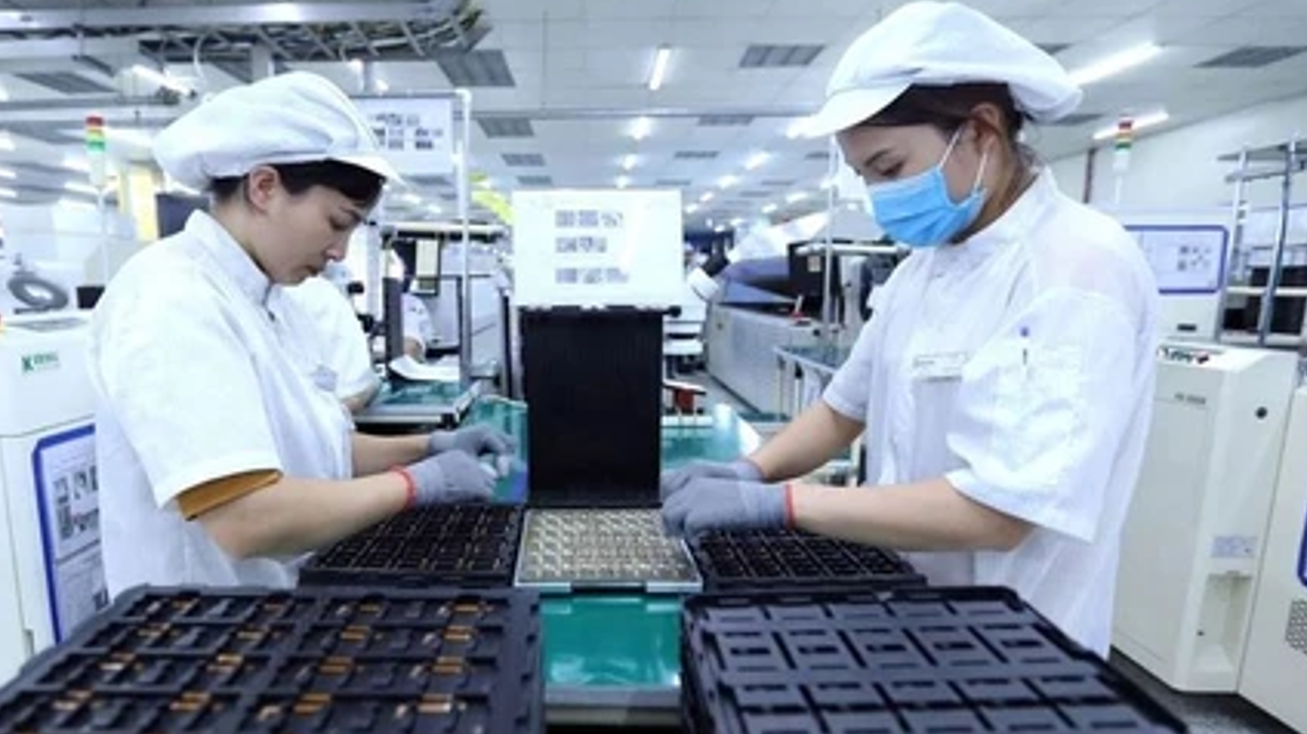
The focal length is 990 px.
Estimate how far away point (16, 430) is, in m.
1.817
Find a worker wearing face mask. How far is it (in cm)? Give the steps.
Location: (972, 337)
Endpoints: (954, 4), (972, 578)
Span in pixels = √((972 - 954)² + (578 - 4)²) = 574 px
True span ≈ 71.4 cm
Distance from the camera = focal length · true span / span in pixels = 990 · 71.4 / 574 = 123.1 cm
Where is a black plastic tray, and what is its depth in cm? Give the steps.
Location: (793, 562)
Endpoints: (692, 553), (923, 578)
Span in pixels = √((923 - 692)² + (578 - 553)²) = 232 px
True span ≈ 29.7 cm
Distance from the camera = focal length · true span / span in pixels = 990 · 29.7 / 232 = 126.7 cm
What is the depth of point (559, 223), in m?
1.815
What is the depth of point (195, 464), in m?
1.157
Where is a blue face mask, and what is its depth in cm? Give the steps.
Location: (926, 205)
Endpoints: (876, 220), (981, 189)
Span in pixels = √((981 - 876)² + (220 - 189)²) = 109 px
True span ≈ 14.4 cm
Distance from the camera = focal length · true span / span in pixels = 990 · 14.4 / 109 = 130.8 cm
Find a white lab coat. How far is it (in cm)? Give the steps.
Location: (1015, 396)
Endpoints: (1003, 217), (1065, 630)
Span in pixels = √((1065 - 1003)² + (630 - 217)²) = 418 px
True span ≈ 50.2 cm
Distance from the camera = focal length · true span / span in pixels = 990 · 50.2 / 418 = 118.9 cm
